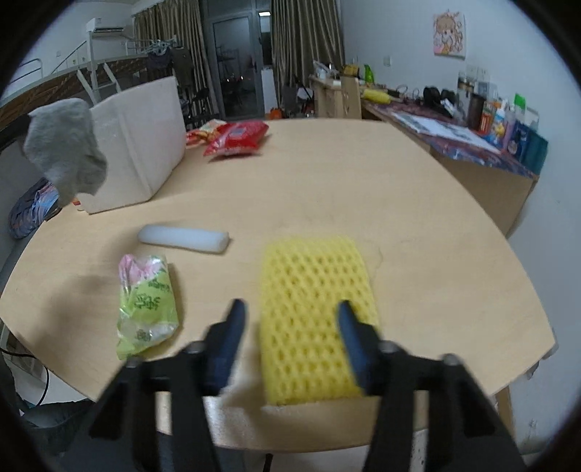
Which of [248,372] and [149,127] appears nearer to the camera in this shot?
[248,372]

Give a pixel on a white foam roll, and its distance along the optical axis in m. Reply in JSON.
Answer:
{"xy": [184, 238], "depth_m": 0.191}

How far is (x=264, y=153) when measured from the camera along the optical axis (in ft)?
1.09

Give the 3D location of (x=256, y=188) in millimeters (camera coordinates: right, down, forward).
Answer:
(-42, -70, 257)

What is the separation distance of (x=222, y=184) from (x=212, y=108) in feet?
12.02

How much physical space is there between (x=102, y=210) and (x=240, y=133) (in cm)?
26.2

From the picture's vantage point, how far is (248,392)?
110 mm

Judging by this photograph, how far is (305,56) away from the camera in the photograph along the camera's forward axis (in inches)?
95.22

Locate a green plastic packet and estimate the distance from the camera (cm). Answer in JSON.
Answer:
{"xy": [146, 309], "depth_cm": 12.1}

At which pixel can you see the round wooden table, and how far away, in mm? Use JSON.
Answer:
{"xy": [418, 217], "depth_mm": 211}

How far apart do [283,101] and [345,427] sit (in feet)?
11.10

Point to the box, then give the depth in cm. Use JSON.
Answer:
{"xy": [139, 145], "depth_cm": 22.1}

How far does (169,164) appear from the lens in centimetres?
30.4

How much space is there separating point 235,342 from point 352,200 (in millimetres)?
193

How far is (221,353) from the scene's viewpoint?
0.07 meters

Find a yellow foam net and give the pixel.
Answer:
(315, 312)

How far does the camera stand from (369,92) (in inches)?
27.78

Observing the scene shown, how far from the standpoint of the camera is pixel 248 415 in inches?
3.91

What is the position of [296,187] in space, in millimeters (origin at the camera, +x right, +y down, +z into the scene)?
(6, -70, 254)

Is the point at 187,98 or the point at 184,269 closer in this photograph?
the point at 184,269

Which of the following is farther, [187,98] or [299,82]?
[187,98]

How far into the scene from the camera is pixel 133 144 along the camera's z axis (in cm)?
20.6
